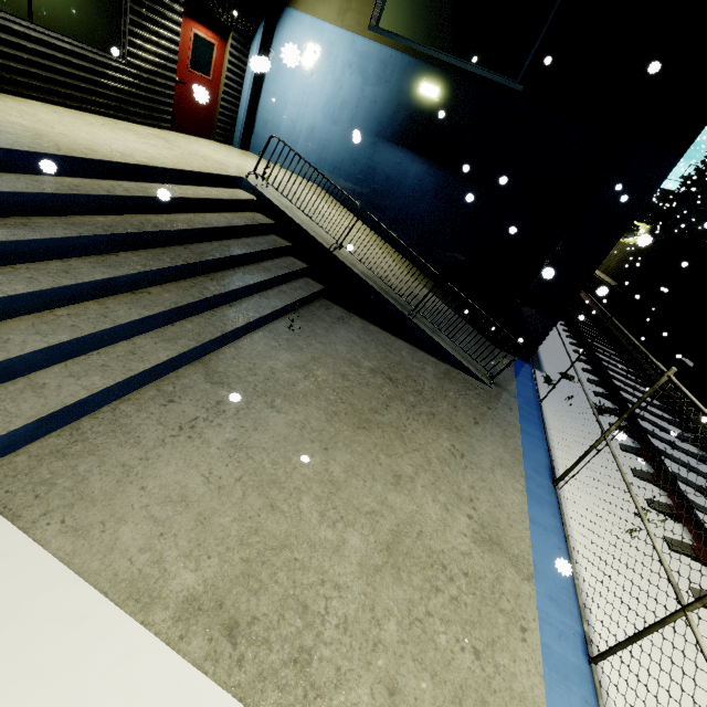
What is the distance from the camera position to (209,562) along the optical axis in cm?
265

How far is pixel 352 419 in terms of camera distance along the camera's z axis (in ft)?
15.2

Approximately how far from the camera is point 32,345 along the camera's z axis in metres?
3.08

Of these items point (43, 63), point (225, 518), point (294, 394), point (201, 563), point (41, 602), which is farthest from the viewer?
point (43, 63)

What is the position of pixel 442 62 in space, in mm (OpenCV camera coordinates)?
(2075, -6793, 8250)

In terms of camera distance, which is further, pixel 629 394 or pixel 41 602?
pixel 629 394

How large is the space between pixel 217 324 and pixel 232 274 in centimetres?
125

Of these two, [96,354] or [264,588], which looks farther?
[96,354]

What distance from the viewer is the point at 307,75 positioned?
938 cm

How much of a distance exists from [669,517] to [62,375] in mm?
8115

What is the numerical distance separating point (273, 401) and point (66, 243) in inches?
111

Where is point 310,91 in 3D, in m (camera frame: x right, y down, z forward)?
(-1.14, -7.03, 9.48)

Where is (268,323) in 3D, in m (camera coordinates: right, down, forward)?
(-1.39, -0.50, 5.83)

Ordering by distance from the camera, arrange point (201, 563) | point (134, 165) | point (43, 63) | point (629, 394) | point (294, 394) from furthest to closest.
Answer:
point (629, 394) → point (43, 63) → point (134, 165) → point (294, 394) → point (201, 563)

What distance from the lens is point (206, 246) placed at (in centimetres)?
561

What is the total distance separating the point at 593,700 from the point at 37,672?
391cm

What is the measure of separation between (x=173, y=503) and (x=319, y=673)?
1.64 meters

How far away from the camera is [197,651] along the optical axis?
2219 millimetres

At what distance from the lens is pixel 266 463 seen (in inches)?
140

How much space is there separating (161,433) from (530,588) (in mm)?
3938

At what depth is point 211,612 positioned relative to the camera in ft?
7.89

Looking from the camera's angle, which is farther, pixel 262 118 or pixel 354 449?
pixel 262 118

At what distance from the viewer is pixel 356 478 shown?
3.84 m
